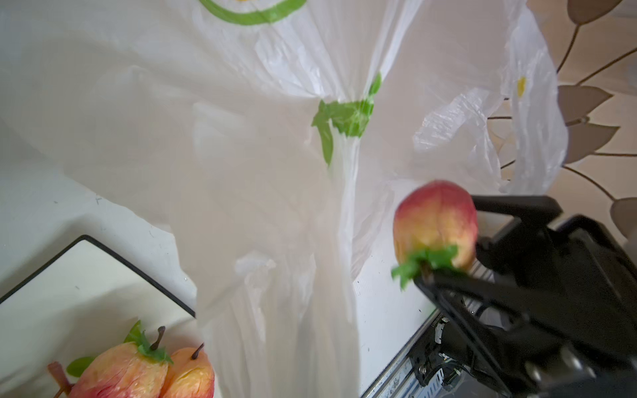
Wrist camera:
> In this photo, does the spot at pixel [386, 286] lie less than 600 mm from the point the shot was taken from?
yep
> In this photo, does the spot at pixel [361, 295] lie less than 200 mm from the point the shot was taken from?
nope
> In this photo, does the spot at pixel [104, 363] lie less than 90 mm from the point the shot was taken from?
nope
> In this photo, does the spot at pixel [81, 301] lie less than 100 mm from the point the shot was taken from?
nope
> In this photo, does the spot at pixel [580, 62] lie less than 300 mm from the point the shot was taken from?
nope
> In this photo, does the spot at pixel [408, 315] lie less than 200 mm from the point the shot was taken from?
nope
